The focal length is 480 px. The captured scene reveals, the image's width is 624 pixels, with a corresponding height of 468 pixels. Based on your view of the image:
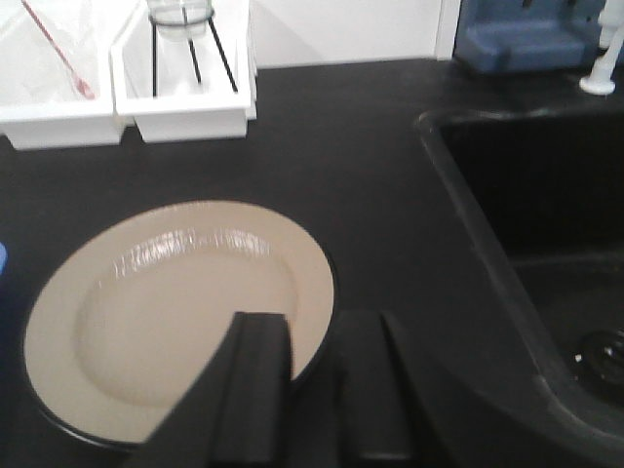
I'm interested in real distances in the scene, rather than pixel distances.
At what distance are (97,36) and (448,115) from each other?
513 millimetres

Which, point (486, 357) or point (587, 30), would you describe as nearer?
point (486, 357)

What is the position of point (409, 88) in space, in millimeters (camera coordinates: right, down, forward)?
(141, -188, 692)

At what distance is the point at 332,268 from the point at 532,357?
0.161m

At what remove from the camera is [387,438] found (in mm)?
78

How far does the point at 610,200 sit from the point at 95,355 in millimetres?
714

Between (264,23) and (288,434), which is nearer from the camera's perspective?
(288,434)

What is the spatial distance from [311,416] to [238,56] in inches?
16.34

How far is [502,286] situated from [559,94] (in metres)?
0.371

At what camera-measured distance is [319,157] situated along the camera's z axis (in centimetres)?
57.3

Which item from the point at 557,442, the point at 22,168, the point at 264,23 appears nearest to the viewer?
the point at 557,442

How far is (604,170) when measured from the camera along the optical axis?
26.81 inches

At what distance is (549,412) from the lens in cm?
32.7

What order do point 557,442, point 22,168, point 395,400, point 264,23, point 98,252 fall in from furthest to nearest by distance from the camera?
point 264,23, point 22,168, point 98,252, point 557,442, point 395,400

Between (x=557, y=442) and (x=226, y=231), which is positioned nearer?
(x=557, y=442)

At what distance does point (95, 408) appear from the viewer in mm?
300

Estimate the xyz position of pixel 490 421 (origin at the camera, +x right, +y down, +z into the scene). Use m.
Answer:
(0.028, 0.031, 0.076)

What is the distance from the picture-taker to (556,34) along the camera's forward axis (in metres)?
0.692

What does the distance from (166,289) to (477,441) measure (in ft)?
1.174

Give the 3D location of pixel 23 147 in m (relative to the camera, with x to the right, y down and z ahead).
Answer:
(-0.359, -0.090, 0.608)

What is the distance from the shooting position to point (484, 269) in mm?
426

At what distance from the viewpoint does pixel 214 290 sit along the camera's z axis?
0.395 metres

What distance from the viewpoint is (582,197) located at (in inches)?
28.00
